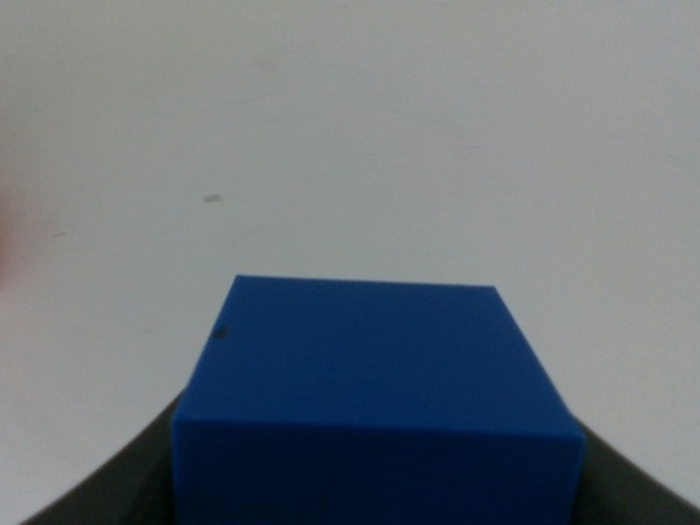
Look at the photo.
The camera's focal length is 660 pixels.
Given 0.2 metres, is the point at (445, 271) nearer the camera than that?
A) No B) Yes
A

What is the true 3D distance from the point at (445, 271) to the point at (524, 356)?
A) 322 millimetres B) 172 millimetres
B

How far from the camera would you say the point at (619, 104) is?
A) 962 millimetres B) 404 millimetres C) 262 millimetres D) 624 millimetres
C

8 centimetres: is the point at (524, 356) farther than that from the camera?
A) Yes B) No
A

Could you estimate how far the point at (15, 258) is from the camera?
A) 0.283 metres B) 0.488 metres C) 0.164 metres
A

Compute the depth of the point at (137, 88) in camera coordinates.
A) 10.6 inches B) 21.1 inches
A

